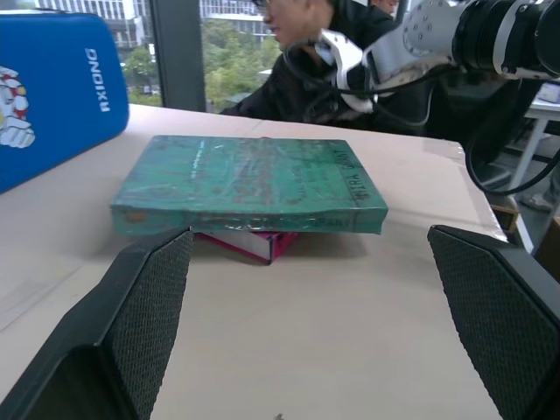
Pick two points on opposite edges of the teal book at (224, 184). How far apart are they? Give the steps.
Physical span ≈ 22.8 cm
Edges: (121, 185), (372, 183)
Apparent span = sqrt((372 - 121)^2 + (185 - 183)^2) = 251 px
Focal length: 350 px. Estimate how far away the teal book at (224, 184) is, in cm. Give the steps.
Distance from the camera = focal length * physical span / apparent span = 350 * 22.8 / 251 = 31.8 cm
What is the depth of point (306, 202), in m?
0.29
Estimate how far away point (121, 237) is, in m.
0.33
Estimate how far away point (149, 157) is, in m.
0.36
